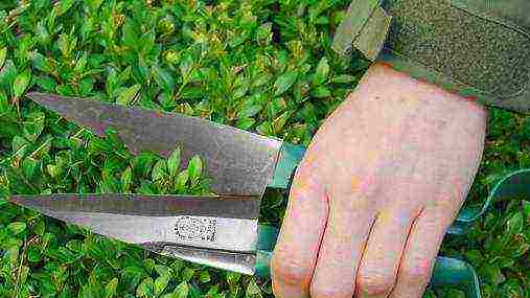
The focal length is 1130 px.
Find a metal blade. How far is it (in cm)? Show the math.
Position in the image: (182, 131)
Endpoints: (29, 93), (272, 168)
Apparent size = sqrt((272 - 29)^2 + (168 - 93)^2) = 254 px
Real size ≈ 14.0 cm
Distance = focal length * real size / apparent size = 1130 * 14.0 / 254 = 62.3 cm
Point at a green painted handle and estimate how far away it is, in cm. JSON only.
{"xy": [467, 276], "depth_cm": 60.4}
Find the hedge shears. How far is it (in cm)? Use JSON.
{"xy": [273, 168], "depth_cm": 61.8}
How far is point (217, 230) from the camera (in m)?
0.605
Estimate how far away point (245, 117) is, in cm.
65.7
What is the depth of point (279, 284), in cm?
58.1
